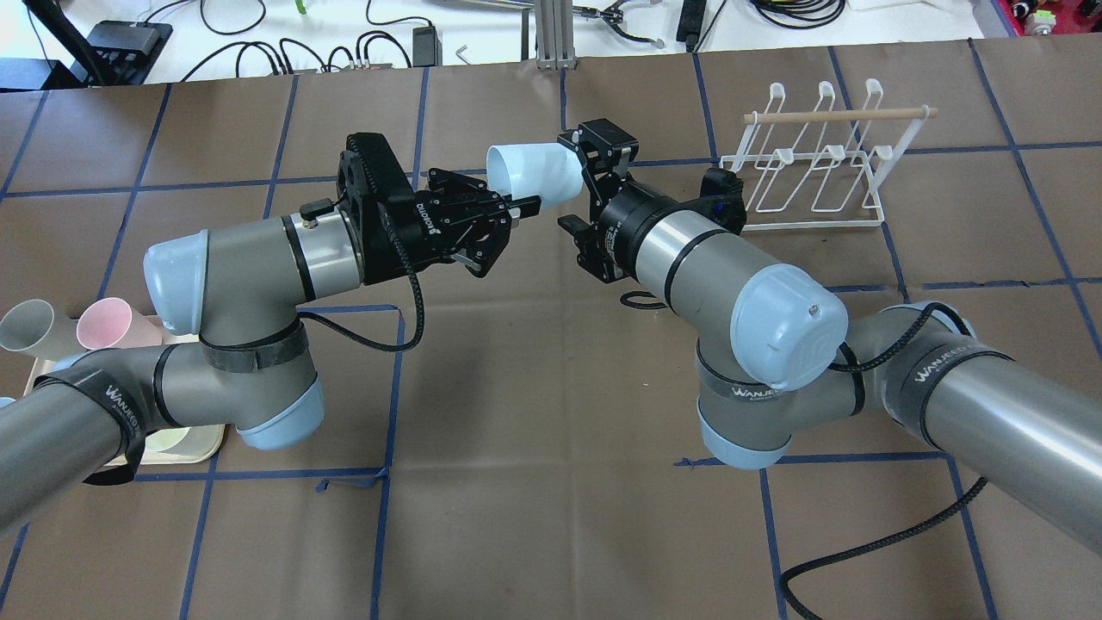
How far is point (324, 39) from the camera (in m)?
1.244
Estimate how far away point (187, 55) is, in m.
1.252
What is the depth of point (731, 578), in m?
0.722
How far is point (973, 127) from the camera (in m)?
0.975
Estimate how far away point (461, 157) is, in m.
0.998
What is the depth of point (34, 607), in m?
0.747
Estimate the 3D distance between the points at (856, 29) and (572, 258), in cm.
77.7
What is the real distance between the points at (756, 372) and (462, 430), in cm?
49.9
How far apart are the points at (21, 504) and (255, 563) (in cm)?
42.5
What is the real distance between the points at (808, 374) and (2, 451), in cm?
52.9
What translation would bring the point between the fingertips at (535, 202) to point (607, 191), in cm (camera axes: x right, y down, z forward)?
6.7, 0.0, -5.9
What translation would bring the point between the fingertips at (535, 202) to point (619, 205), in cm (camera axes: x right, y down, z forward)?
7.4, 1.9, -9.4
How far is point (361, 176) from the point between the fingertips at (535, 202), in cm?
19.1
